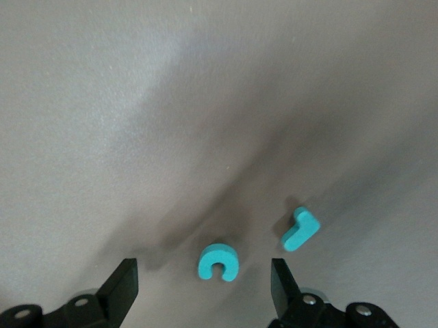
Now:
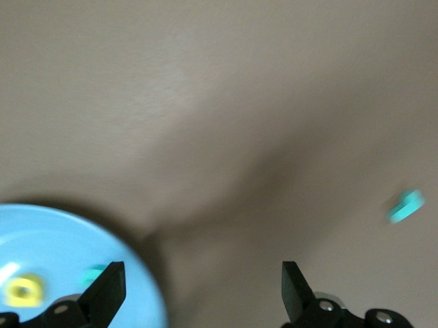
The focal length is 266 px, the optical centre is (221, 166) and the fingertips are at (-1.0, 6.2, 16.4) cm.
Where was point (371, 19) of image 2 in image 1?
out of view
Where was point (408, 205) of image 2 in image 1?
[304, 228]
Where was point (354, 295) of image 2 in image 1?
out of view
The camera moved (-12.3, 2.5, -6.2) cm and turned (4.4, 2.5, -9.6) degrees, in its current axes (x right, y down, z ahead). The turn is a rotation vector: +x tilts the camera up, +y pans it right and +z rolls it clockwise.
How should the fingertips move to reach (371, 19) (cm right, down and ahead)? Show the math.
Same point in image 1: out of view, so can't triangulate
Depth by eye ≈ 20.1 cm
Right of the camera ≈ 11.5 cm
Down from the camera ≈ -11.3 cm
From the fingertips = (right, down, depth) - fingertips = (11.5, -11.3, 20.1) - (-1.0, 6.2, 16.4) = (12.5, -17.5, 3.7) cm
If I closed now, would that point be between the fingertips? no
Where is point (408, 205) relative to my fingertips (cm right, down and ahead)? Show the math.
Same point in image 1: (304, 228)
Lens distortion: small
Corrected for the turn = (304, 228) rotated by (-4.4, -2.5, 9.6) degrees = (280, 261)
Shift in x = 280 - 408 = -128 px
Pixels from centre = 280 - 221 = 59 px
Depth = (focal length × move right - pixels from centre × move ahead) / shift = (266 × (-12.3) - 59 × (-6.2)) / (-128) = (-3271.8 - (-365.8)) / (-128) = -2906 / (-128) = 22.7 cm
Right of the camera ≈ 16.2 cm
Down from the camera ≈ 3.4 cm
From the fingertips = (right, down, depth) - fingertips = (16.2, 3.4, 22.7) - (-1.0, 6.2, 16.4) = (17.2, -2.8, 6.3) cm
If I closed now, would that point be between the fingertips? no
